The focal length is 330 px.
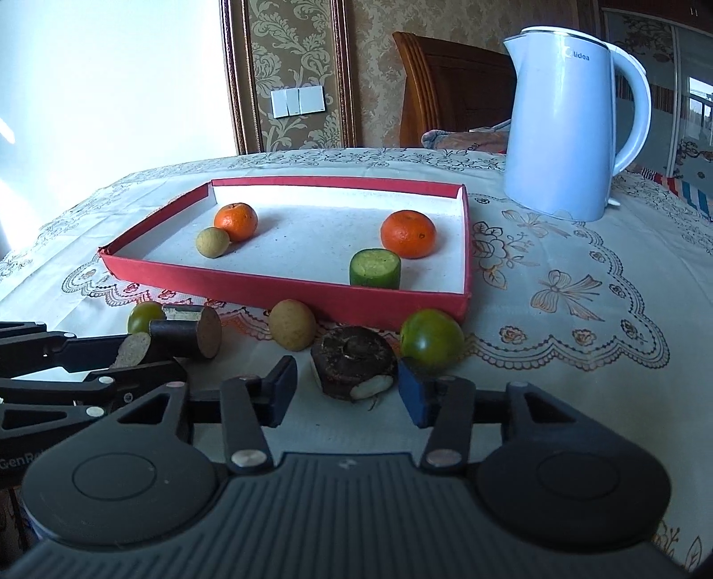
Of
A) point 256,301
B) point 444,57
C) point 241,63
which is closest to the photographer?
point 256,301

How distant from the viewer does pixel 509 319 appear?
0.20 meters

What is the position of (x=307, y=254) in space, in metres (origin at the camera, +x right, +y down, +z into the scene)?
(-0.033, -0.024, 0.285)

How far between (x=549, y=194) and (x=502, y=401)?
0.35 meters

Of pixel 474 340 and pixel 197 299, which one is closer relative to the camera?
pixel 474 340

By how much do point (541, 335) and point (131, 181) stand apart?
0.86 meters

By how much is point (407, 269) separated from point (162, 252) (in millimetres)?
249

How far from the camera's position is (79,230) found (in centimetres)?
42.3

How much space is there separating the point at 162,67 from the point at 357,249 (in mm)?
929

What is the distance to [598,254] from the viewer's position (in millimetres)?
255

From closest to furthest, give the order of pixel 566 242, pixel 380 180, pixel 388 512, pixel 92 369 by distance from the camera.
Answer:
pixel 388 512
pixel 92 369
pixel 566 242
pixel 380 180

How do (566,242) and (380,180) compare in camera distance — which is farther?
(380,180)

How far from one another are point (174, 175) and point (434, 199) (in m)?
0.57

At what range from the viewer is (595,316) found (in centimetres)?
19.0

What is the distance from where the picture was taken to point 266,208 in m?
0.38

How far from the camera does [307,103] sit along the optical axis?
95.1cm

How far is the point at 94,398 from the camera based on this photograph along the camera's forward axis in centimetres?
9.9

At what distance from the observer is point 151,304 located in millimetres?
195

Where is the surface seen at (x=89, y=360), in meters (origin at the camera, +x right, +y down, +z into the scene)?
(-0.143, 0.044, 0.141)

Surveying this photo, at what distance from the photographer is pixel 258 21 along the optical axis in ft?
2.44

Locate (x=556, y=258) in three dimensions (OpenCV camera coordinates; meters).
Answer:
(0.188, -0.020, 0.255)

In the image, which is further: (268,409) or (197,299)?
(197,299)

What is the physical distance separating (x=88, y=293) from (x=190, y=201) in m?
0.17
